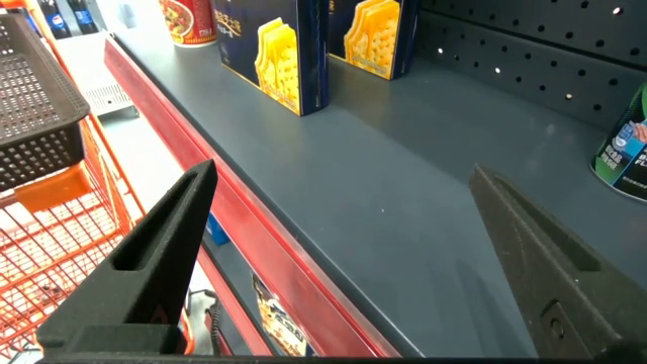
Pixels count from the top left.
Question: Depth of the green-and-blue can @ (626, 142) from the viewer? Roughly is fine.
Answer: 21cm

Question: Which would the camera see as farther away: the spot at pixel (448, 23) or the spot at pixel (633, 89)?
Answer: The spot at pixel (448, 23)

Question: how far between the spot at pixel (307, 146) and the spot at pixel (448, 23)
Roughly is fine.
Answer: 21cm

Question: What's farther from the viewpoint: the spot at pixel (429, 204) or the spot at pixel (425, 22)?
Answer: The spot at pixel (425, 22)

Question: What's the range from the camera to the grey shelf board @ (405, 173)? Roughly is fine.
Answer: 24cm

